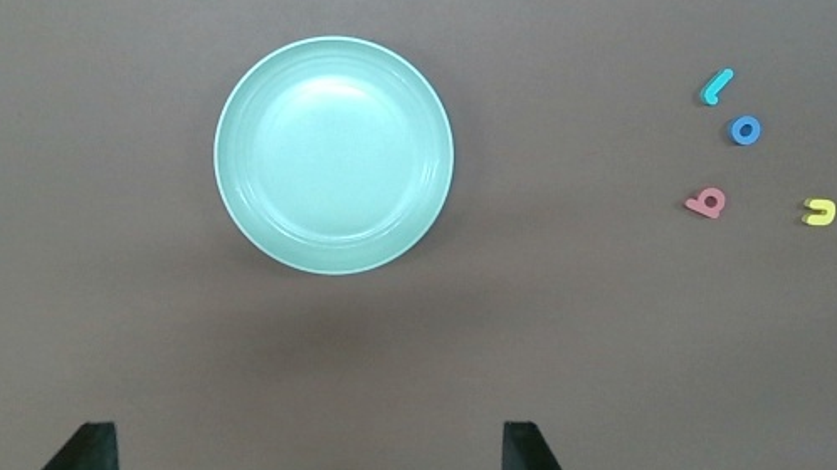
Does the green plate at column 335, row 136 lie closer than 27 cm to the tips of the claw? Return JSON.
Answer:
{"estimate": false}
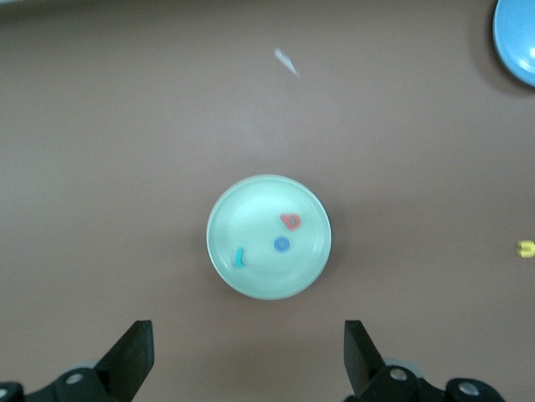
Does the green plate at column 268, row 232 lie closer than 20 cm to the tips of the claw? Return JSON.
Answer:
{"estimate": false}
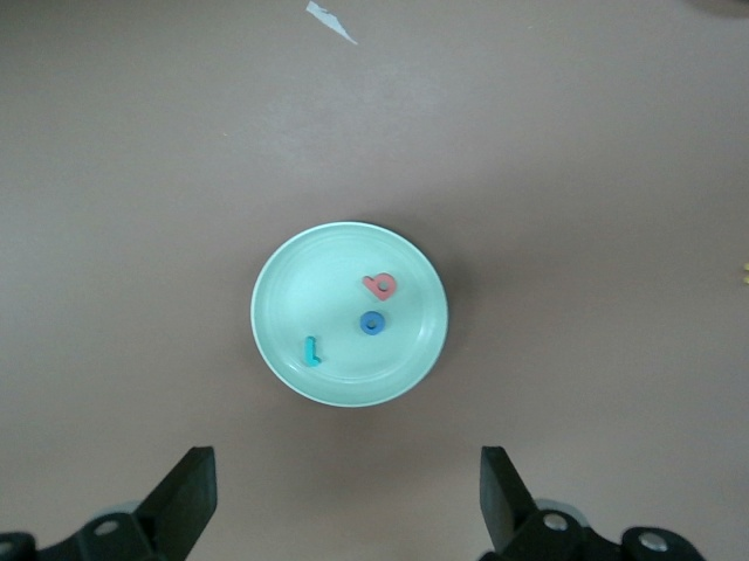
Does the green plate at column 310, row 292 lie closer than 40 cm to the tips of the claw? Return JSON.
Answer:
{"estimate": true}
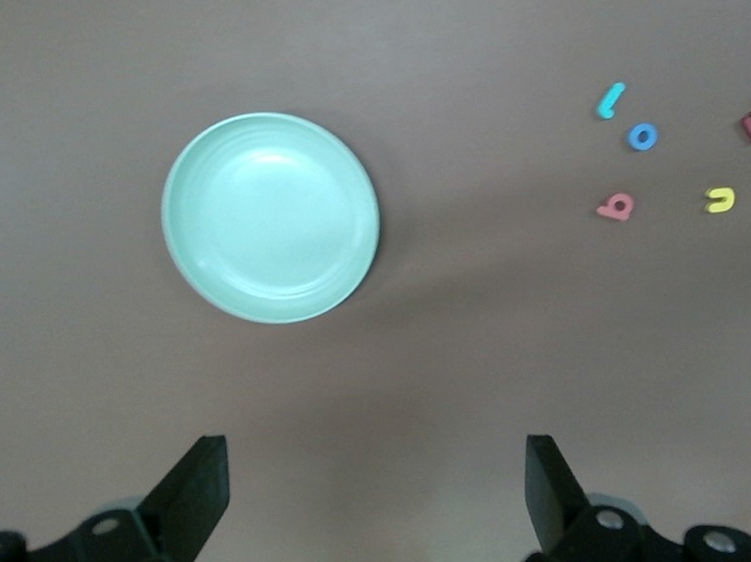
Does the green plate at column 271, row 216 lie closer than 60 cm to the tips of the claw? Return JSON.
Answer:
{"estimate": true}
